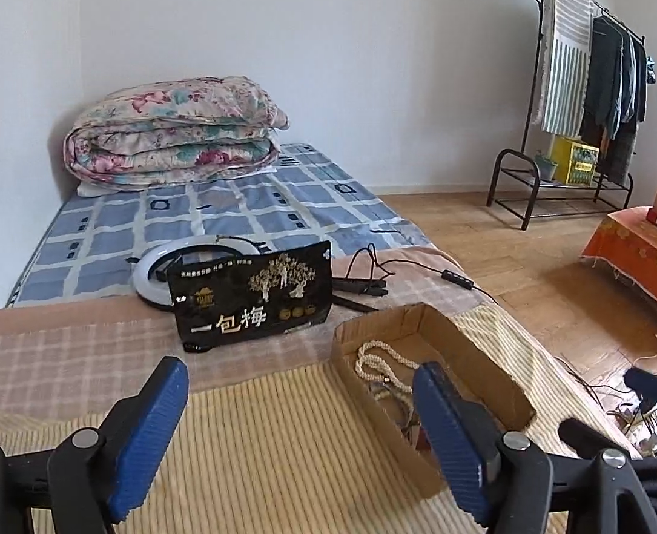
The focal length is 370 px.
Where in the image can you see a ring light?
(174,264)

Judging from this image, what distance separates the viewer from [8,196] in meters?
0.61

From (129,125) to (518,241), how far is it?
5.834 feet

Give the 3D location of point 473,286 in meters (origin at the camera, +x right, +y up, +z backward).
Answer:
(0.299, -0.039, -0.731)

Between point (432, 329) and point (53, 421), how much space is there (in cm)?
56.3

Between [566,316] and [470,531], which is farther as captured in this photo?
[566,316]

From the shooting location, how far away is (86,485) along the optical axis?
0.06m

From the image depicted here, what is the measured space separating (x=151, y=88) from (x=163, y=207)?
18.43 inches

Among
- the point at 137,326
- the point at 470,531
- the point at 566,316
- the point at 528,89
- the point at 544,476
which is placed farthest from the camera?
the point at 528,89

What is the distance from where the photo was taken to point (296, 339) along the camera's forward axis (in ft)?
1.85

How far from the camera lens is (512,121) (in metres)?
2.13

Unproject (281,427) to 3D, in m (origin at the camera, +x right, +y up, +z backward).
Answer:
(-0.054, -0.197, -0.425)

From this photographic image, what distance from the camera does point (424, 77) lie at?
70.03 inches

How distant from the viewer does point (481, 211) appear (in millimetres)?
2004

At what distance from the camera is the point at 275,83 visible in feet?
5.07

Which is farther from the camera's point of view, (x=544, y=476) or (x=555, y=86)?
(x=555, y=86)

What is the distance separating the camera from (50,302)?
0.58 m

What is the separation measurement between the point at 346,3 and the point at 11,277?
171.5cm
